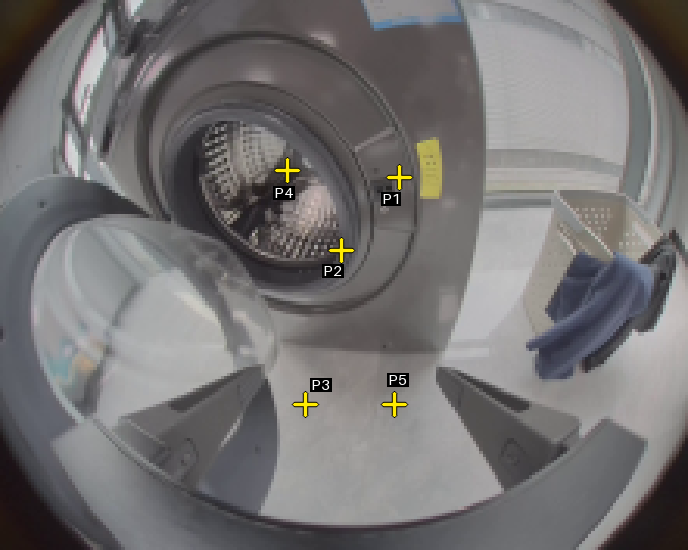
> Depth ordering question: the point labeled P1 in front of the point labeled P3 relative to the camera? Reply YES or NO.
YES
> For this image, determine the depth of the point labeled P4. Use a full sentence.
Along the camera's viewing axis, the point labeled P4 is 0.455 m out.
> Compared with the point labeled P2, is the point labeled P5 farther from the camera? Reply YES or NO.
YES
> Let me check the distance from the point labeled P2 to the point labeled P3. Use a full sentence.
The point labeled P3 lies at a distance from the point labeled P2 of about 0.483 m.
